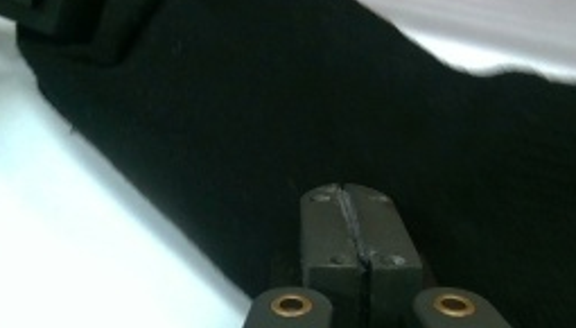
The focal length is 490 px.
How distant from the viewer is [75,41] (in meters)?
0.168

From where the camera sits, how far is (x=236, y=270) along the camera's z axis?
0.100 m

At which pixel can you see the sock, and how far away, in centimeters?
[507, 159], 9.7 centimeters

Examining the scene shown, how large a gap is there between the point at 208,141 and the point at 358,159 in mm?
40

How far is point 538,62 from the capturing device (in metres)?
0.135

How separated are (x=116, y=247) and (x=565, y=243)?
4.11 inches

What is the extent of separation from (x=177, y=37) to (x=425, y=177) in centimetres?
9.9

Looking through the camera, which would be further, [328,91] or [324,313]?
[328,91]

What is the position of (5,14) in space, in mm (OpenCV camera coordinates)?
(-87, -46, 158)

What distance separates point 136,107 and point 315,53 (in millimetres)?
54

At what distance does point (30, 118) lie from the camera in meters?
0.167

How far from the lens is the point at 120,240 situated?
0.424 feet

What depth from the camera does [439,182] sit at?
0.100 meters

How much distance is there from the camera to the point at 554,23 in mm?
142

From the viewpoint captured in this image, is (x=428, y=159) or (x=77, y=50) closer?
(x=428, y=159)

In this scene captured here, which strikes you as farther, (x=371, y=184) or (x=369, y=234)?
(x=371, y=184)

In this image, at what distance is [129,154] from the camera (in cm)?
14.3

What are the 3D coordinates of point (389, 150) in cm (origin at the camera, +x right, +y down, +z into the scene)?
(2.3, -0.3, 11.1)
